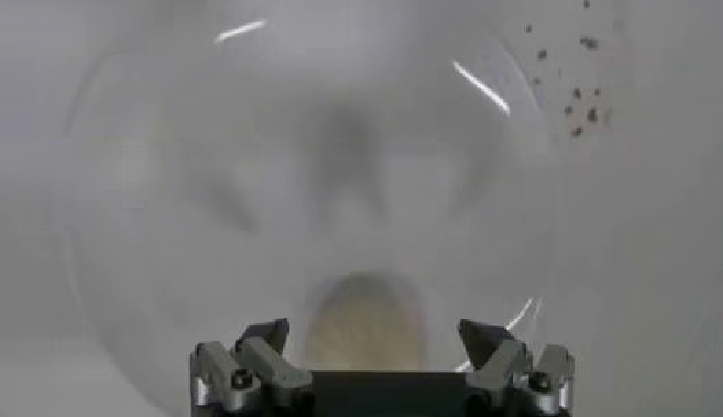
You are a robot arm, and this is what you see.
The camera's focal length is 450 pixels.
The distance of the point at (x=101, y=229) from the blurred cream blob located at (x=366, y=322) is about 17.8 cm.
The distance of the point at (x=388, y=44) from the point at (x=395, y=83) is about 2.6 cm.
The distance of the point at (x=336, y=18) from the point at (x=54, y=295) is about 25.2 cm.
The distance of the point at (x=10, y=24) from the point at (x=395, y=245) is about 28.3 cm.
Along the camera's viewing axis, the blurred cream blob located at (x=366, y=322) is 30.9 cm out.
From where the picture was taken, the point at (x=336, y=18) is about 30.3 cm away.
